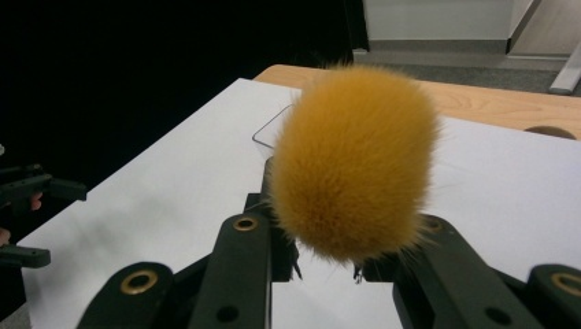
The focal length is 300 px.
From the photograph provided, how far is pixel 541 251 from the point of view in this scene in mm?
232

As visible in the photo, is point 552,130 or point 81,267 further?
point 81,267

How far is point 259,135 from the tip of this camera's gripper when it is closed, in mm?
193

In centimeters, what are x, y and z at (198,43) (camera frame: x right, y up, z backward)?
(-30.8, 40.5, -99.3)

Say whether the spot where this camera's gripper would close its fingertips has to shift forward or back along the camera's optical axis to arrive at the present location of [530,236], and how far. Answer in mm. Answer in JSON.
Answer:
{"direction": "forward", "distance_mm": 130}

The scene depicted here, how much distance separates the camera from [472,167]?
0.307 metres

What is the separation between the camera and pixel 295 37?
4.501ft

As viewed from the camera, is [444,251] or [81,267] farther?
[81,267]

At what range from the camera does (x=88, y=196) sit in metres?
0.513

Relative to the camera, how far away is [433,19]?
1.681 meters

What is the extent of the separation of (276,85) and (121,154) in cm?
58.8

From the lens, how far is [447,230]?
0.075 m

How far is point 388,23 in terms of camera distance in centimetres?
187.5

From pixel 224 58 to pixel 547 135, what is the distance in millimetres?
988

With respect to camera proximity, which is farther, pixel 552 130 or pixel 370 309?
pixel 552 130

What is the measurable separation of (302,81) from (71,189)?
0.431 meters

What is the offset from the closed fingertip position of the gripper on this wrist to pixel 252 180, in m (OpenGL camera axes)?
(-0.060, -0.015, -0.296)

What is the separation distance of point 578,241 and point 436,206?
0.335 feet

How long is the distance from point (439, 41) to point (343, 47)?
62.8 centimetres

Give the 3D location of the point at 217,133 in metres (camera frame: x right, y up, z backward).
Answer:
(-0.129, 0.054, -0.528)

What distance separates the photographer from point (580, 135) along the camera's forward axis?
1.046 feet

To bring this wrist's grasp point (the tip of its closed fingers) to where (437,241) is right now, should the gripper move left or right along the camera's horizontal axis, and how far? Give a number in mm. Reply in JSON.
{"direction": "right", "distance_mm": 26}

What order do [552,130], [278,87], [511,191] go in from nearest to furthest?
[511,191] → [552,130] → [278,87]

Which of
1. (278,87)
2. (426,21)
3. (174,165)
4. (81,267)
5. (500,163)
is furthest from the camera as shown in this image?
(426,21)

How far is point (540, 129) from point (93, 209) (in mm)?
632

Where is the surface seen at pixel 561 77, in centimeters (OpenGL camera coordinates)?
(112.2, 35.9, -122.5)

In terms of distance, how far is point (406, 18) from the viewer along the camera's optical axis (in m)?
1.777
